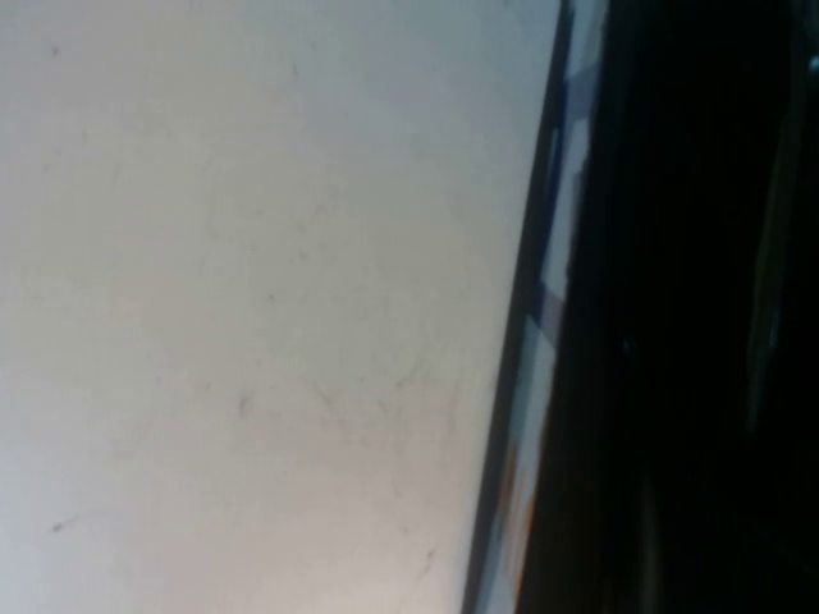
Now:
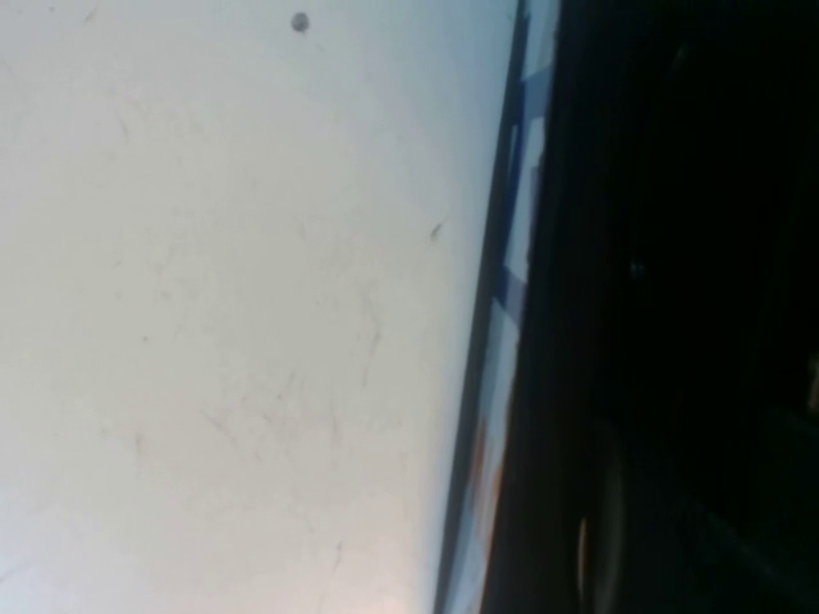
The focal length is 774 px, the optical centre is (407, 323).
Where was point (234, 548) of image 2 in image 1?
[320, 535]
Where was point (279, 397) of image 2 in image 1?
[399, 385]
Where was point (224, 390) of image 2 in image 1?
[342, 368]
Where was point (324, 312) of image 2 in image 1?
[464, 304]
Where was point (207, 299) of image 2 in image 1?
[345, 269]
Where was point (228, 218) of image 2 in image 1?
[384, 187]
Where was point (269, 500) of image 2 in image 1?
[366, 492]
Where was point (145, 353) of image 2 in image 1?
[268, 314]
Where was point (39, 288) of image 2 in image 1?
[172, 227]
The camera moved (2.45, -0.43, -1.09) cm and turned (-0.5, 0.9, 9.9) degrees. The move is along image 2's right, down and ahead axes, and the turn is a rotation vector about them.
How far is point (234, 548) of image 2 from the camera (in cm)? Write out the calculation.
In image 1: (320, 535)
Lens distortion: small
Corrected for the turn = (320, 535) rotated by (0.5, -0.9, -9.9) degrees = (345, 541)
Parallax in x = 345 - 234 = 111 px
Pixels from centre = 345 - 407 = -62 px
Depth = (focal length * move right - pixels from centre * move ahead) / parallax = (774 * 2.45 - (-62) * (-1.09)) / 111 = (1896.3 - 67.58) / 111 = 1828.72 / 111 = 16.5 cm
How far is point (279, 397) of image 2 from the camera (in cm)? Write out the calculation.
In image 1: (399, 385)
Lens distortion: small
Corrected for the turn = (399, 385) rotated by (0.5, -0.9, -9.9) degrees = (397, 380)
Parallax in x = 397 - 279 = 118 px
Pixels from centre = 397 - 407 = -10 px
Depth = (focal length * move right - pixels from centre * move ahead) / parallax = (774 * 2.45 - (-10) * (-1.09)) / 118 = (1896.3 - 10.9) / 118 = 1885.4 / 118 = 16.0 cm
